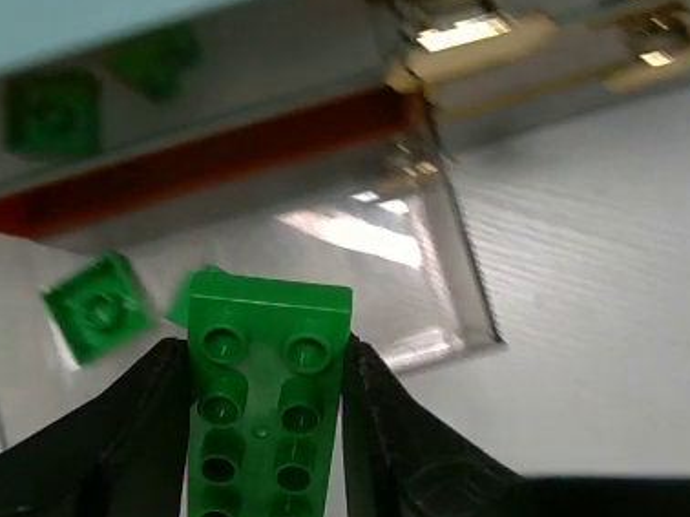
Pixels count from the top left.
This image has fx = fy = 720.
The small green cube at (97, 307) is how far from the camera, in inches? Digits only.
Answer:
10.6
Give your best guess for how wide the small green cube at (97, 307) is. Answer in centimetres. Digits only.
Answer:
3.4
